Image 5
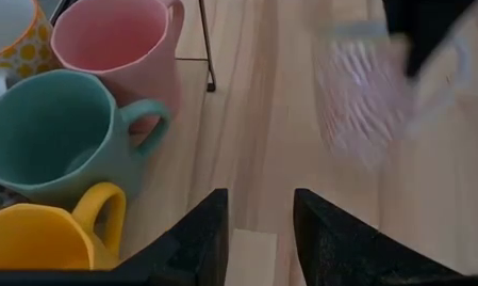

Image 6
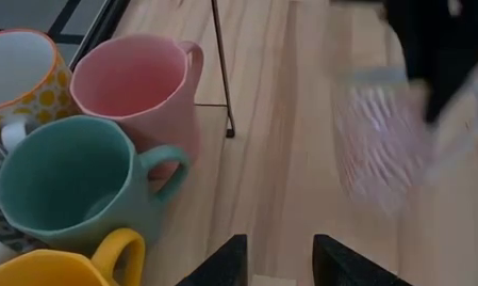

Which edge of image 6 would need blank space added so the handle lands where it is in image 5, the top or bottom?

bottom

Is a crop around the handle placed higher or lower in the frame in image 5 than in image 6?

higher

